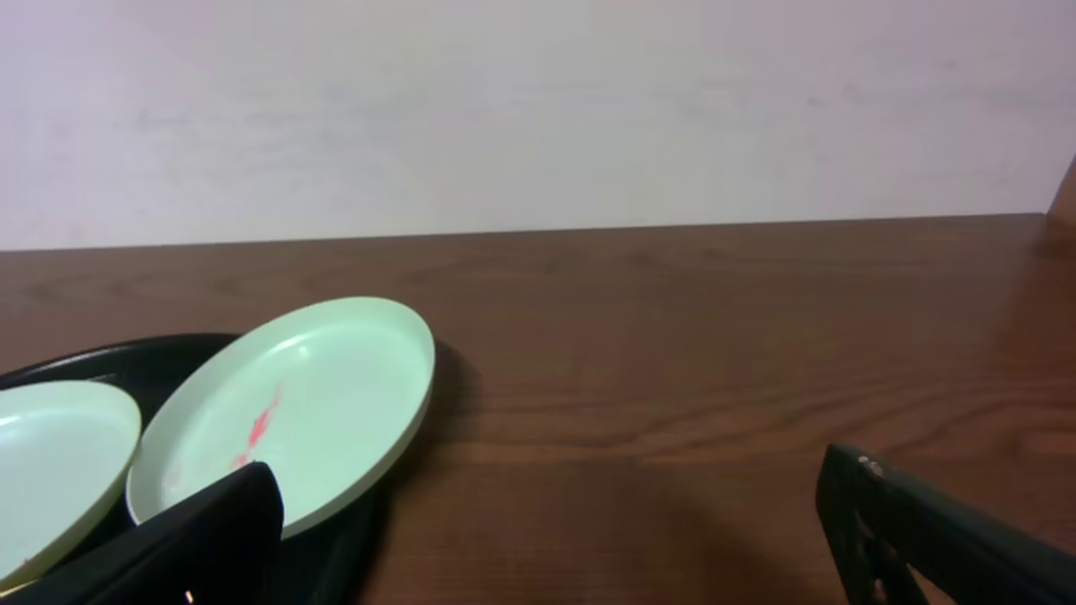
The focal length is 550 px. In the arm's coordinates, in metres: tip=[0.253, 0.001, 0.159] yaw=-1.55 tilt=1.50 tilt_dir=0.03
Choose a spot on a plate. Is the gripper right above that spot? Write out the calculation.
Plate: pixel (288, 409)
Where the gripper would land: below the picture
Gap right in the picture ≈ -0.164 m
Gap up in the picture ≈ 0.199 m
Picture right, in the arm's axes = (cos(yaw), sin(yaw)) = (cos(-1.55), sin(-1.55)) = (0.021, -1.000)
Picture up, in the arm's axes = (-sin(yaw), cos(yaw)) = (1.000, 0.021)
Move = gap right × picture right + gap up × picture up = -0.164 × (0.021, -1.000) + 0.199 × (1.000, 0.021) = (0.196, 0.168) m
Target = tip + move = (0.253, 0.001) + (0.196, 0.168) = (0.449, 0.169) m
Distance to move = √(0.196² + 0.168²) = 0.258 m
Lined up (within 0.02 m)? 0.258 ≥ 0.02, so no
